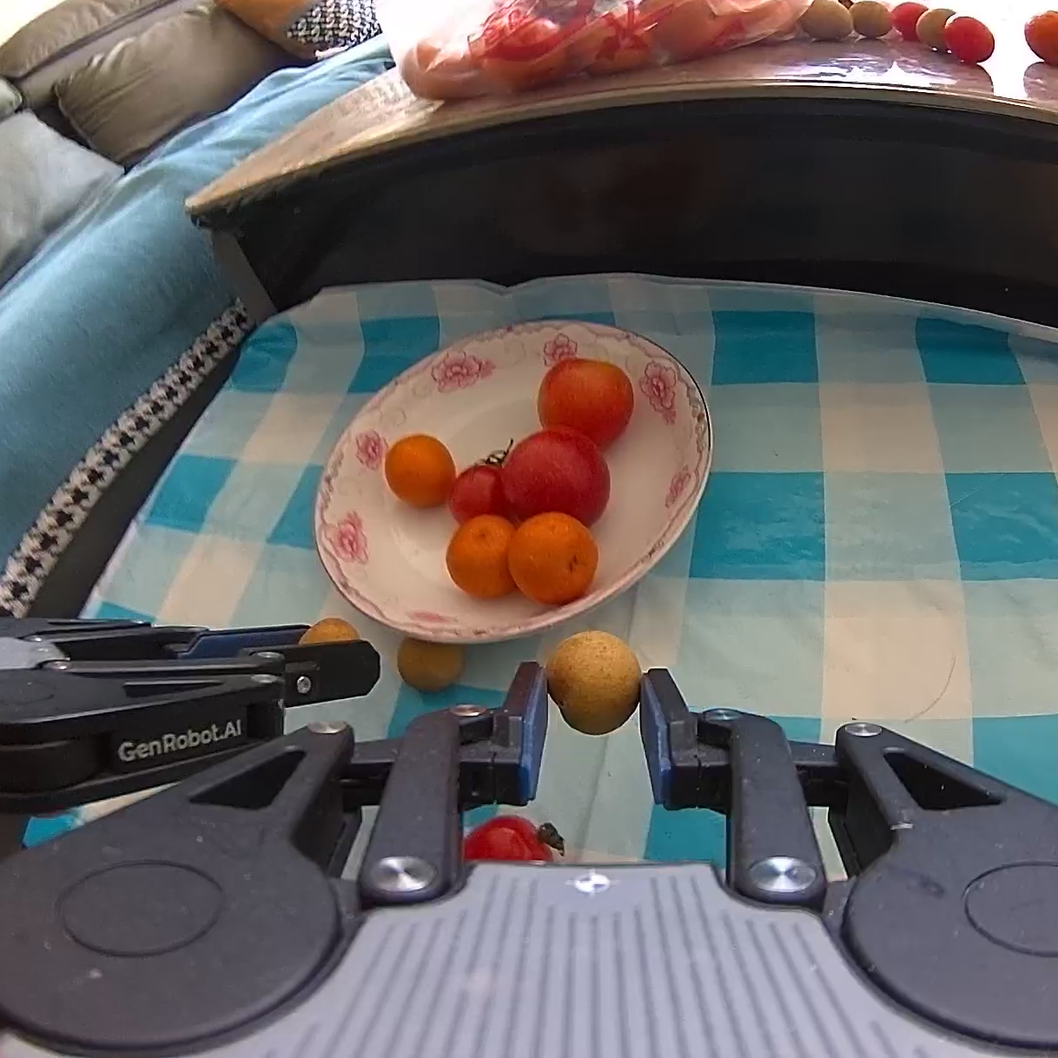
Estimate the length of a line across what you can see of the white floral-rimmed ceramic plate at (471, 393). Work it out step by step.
Physical span ≈ 18.1 cm
Edge pixels: (323, 563), (702, 398)
Apparent span = √((702 − 323)² + (563 − 398)²) = 413 px
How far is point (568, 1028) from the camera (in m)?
0.038
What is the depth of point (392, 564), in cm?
28.6
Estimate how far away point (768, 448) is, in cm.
29.3
